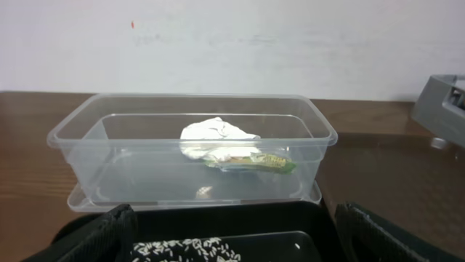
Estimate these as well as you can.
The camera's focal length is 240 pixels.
Give me the fingertip distance to the white napkin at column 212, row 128. Use centimeters. 27
